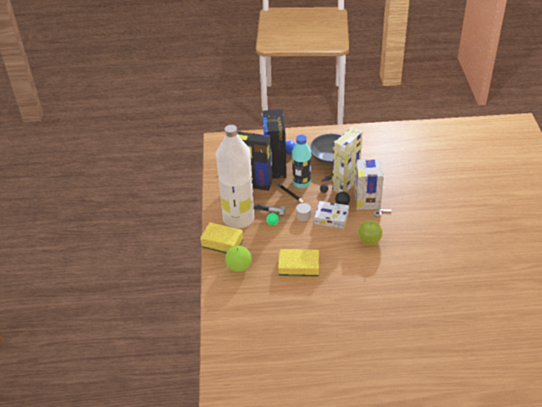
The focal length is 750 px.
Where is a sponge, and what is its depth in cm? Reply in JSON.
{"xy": [299, 262], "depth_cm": 193.3}
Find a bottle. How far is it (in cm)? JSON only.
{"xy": [235, 180], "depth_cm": 195.3}
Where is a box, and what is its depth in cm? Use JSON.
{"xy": [368, 184], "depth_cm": 204.6}
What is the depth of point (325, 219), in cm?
205.2
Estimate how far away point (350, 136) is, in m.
2.066
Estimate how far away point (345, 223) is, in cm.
206.3
